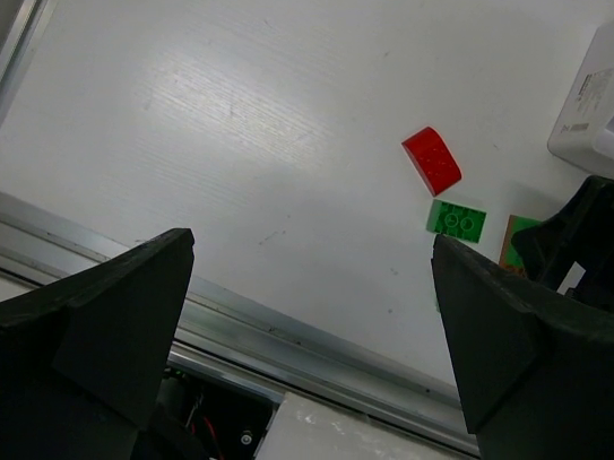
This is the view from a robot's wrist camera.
1. Rotating the image by a half turn, which half holds the green brick @ (455, 220), right or left?
A. left
B. right
A
2. Which direction in the picture, left or right, would the green brick @ (455, 220) travel if it were pushed directly away from the gripper?
A. right
B. left
A
3. If this image is rotated 90 degrees clockwise, would the red brick @ (432, 159) end up below or above the gripper?
A. below
B. above
A
